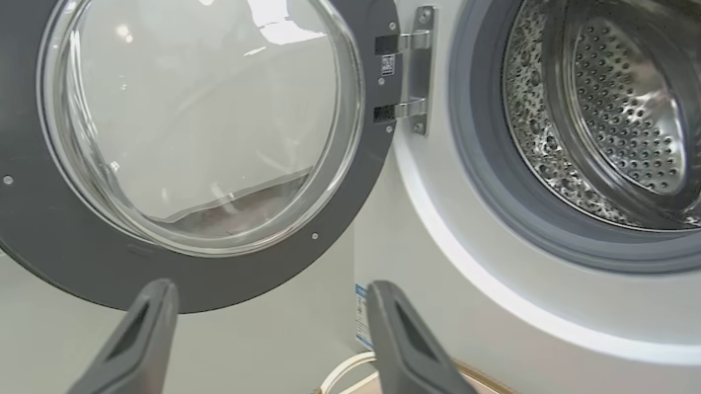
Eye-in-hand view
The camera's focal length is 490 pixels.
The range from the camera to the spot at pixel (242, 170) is 443 mm.
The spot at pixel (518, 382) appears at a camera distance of 548 mm.
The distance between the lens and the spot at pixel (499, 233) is 545 mm.
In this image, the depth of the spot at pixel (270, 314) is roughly 925 mm.
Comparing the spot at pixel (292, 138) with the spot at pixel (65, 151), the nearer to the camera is the spot at pixel (65, 151).
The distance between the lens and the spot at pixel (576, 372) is 498 mm.
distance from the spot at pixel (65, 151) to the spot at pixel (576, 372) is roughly 513 mm
